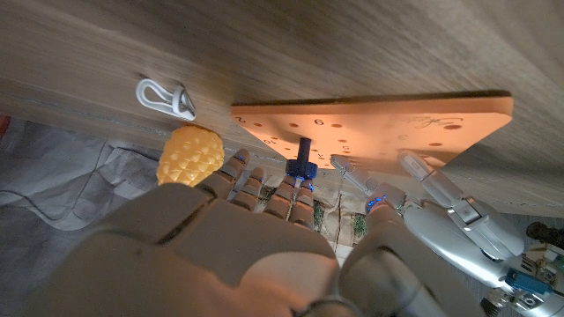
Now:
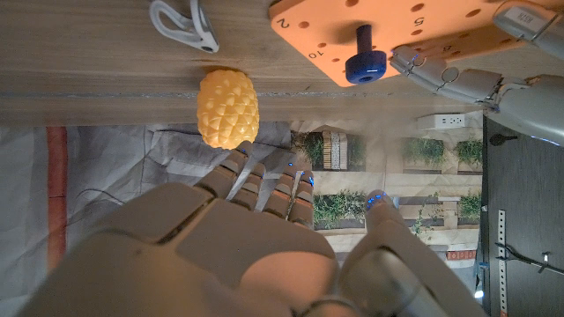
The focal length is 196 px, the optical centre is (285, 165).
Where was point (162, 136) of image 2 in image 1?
[122, 155]
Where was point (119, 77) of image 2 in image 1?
[92, 104]
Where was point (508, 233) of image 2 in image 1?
out of view
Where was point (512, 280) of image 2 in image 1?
out of view
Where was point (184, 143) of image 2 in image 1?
[144, 167]
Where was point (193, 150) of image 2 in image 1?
[150, 177]
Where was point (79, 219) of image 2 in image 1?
out of view
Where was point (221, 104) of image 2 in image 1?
[185, 159]
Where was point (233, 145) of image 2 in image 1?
hidden
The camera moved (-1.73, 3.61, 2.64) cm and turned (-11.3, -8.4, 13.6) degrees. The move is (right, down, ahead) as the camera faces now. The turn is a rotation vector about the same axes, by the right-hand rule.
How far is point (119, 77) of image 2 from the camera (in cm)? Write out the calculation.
Match in image 1: (92, 104)
Lens distortion: small, but non-square pixels can throw off triangulation
Estimated depth ≈ 25.4 cm
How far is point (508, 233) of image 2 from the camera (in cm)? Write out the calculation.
Match in image 1: out of view, so can't triangulate
Estimated depth ≈ 148.0 cm
